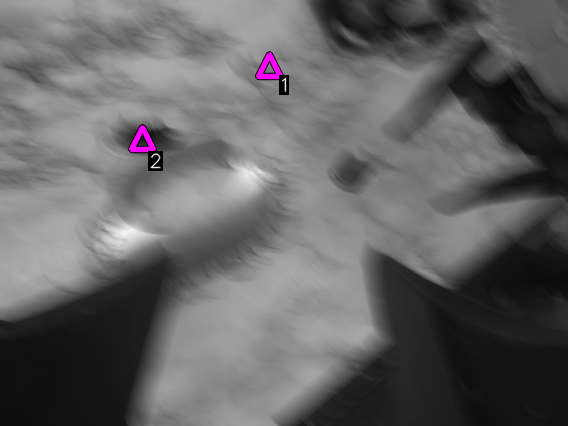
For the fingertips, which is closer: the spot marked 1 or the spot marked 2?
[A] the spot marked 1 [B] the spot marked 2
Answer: B
